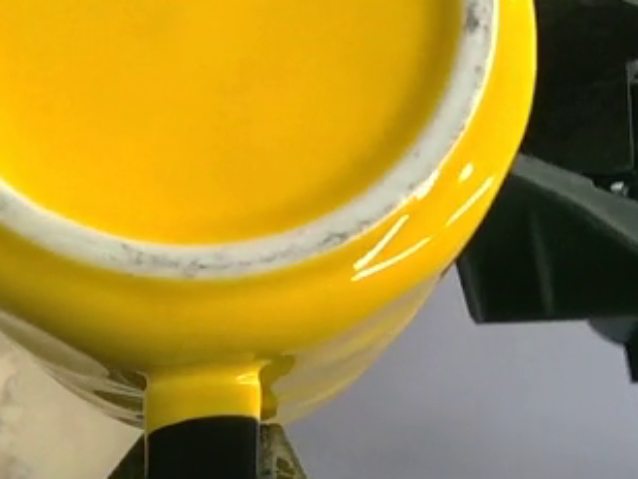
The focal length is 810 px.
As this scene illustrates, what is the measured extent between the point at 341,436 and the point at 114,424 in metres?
0.196

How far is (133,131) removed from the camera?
0.287ft

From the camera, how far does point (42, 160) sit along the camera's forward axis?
86mm

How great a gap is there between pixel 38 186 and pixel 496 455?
21.80 inches

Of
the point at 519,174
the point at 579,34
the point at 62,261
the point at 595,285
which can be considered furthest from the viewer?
the point at 579,34

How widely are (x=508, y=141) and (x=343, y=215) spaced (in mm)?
23

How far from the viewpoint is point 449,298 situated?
593 mm

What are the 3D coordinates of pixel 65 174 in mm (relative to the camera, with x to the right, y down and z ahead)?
(-27, -7, 85)

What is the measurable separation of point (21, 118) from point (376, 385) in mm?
541

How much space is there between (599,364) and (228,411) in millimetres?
523

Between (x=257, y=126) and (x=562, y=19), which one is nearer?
(x=257, y=126)

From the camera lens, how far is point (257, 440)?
0.305 ft

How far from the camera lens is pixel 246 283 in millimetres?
82

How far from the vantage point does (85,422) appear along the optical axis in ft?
1.518

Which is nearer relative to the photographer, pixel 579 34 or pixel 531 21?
pixel 531 21

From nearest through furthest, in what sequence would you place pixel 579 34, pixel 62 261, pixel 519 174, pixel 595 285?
1. pixel 62 261
2. pixel 519 174
3. pixel 595 285
4. pixel 579 34

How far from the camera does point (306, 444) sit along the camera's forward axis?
626 mm

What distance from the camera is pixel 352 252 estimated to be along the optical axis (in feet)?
0.275

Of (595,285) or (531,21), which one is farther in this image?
(595,285)

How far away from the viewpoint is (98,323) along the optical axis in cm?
8.3

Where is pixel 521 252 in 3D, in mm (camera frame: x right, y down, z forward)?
(60, 4, 244)

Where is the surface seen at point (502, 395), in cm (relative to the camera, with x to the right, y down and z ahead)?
(13.3, 11.4, 58.6)
